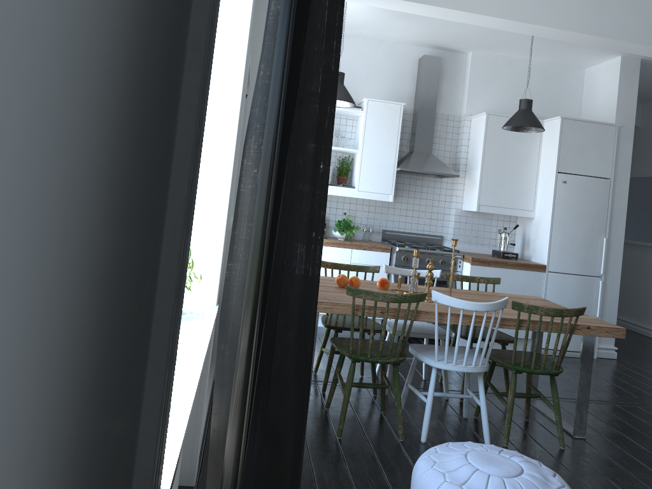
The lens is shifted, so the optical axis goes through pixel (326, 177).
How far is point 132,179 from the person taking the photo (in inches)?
20.4

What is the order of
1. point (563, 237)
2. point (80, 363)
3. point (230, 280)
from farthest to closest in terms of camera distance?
point (563, 237), point (230, 280), point (80, 363)

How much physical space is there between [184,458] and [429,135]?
174 inches

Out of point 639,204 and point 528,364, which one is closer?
point 528,364

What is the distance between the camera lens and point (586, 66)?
6.34 metres

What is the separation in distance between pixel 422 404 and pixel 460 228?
2757 millimetres

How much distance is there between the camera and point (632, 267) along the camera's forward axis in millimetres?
7609

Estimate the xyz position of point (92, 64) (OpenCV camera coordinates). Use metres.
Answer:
(-0.15, -0.07, 0.36)

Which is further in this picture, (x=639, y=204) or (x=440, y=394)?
(x=639, y=204)

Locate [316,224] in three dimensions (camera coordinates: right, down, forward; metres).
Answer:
(-0.01, 0.04, 0.50)

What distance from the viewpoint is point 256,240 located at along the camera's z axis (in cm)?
79

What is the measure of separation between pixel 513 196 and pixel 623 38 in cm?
210

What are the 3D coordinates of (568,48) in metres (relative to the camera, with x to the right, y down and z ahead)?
(2.49, -1.33, 5.77)

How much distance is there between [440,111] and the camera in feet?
20.7

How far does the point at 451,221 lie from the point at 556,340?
3.06 metres

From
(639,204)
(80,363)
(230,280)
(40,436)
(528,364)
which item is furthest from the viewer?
(639,204)

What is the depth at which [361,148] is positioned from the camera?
19.0 feet

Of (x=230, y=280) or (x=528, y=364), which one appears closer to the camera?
(x=230, y=280)

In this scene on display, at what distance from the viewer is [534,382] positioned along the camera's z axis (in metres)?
4.04

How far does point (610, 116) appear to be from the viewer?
5.84m

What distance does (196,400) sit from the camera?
94.5 inches

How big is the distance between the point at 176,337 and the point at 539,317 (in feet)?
9.28

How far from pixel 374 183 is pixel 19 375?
555 centimetres
